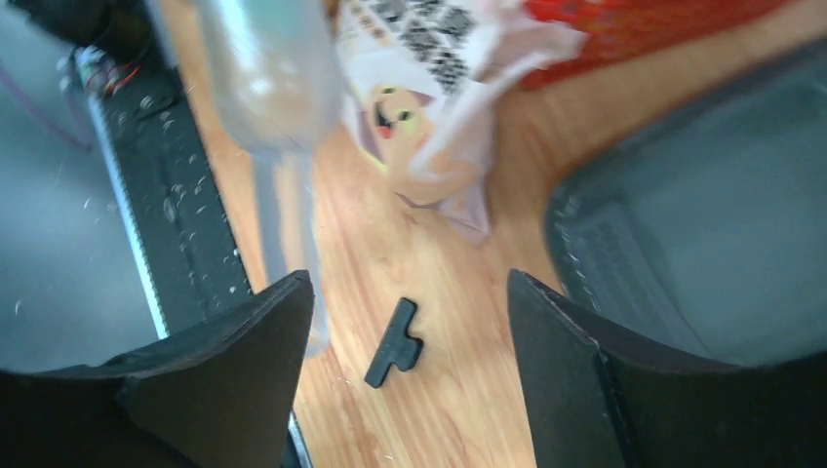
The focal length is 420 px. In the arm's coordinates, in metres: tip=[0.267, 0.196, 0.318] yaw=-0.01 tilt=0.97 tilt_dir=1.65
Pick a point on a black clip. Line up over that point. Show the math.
Black clip: pixel (400, 346)
Where the gripper would land: (444, 272)
Gap right in the picture ≈ -0.047 m
Gap up in the picture ≈ -0.078 m
Picture right, in the arm's axes = (cos(yaw), sin(yaw)) = (cos(-0.01), sin(-0.01)) = (1.000, -0.010)
Picture up, in the arm's axes = (-sin(yaw), cos(yaw)) = (0.010, 1.000)
Move = gap right × picture right + gap up × picture up = -0.047 × (1.000, -0.010) + (-0.078) × (0.010, 1.000) = (-0.048, -0.078) m
New position = tip + move = (0.267, 0.196) + (-0.048, -0.078) = (0.219, 0.118) m
Length of the move = √((-0.048)² + (-0.078)²) = 0.092 m
Lined up to begin with (within 0.02 m)? 0.092 ≥ 0.02, so no
